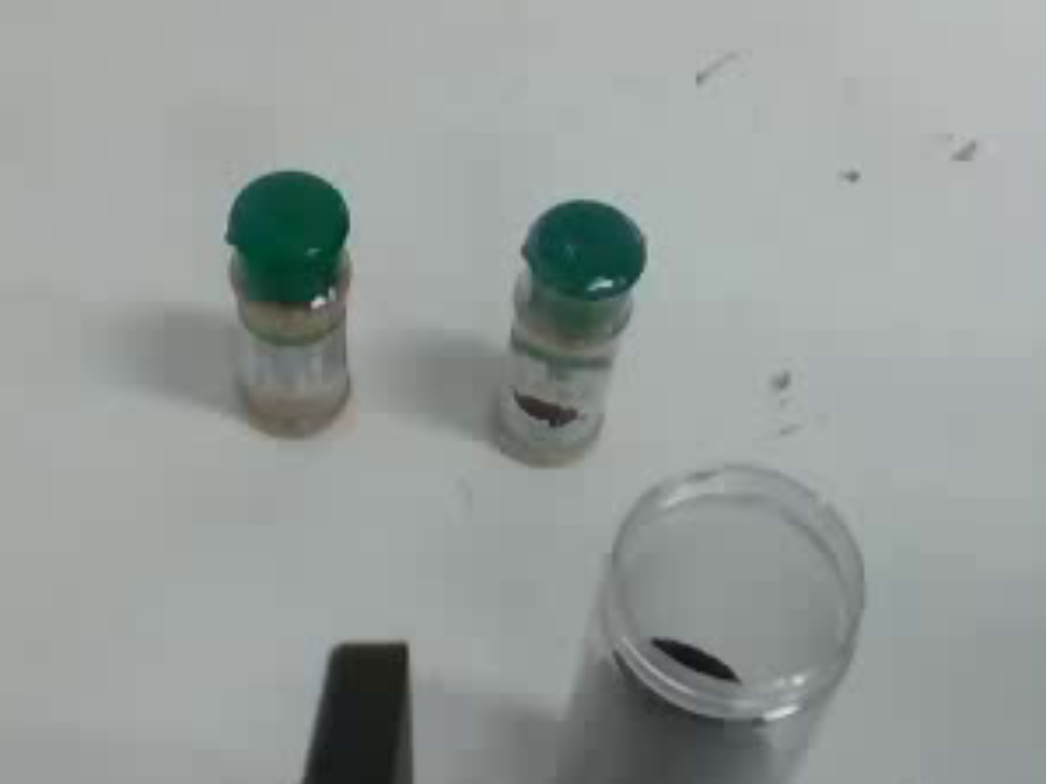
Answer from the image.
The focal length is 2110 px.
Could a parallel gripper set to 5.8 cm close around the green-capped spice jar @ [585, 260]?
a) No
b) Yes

b)

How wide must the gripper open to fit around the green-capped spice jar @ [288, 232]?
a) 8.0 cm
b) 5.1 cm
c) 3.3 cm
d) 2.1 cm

c)

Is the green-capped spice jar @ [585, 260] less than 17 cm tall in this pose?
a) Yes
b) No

a)

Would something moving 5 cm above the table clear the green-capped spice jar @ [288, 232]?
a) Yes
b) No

b)

